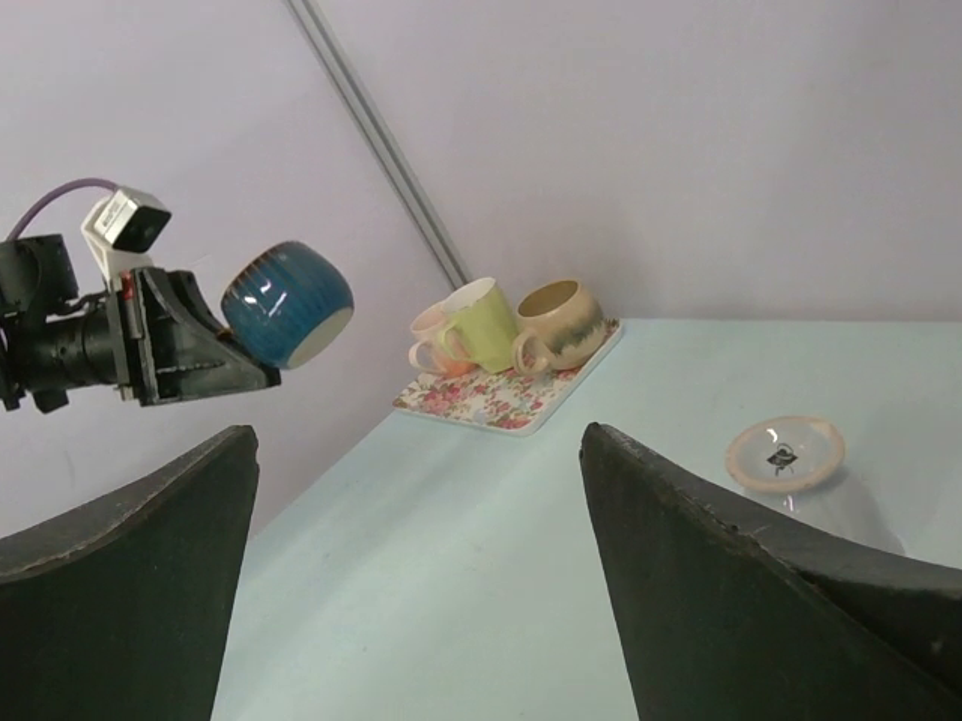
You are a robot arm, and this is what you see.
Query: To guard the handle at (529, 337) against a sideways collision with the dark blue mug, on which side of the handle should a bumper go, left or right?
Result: left
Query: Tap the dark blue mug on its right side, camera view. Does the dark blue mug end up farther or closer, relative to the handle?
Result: farther
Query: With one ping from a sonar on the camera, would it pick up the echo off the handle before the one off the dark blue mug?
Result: no
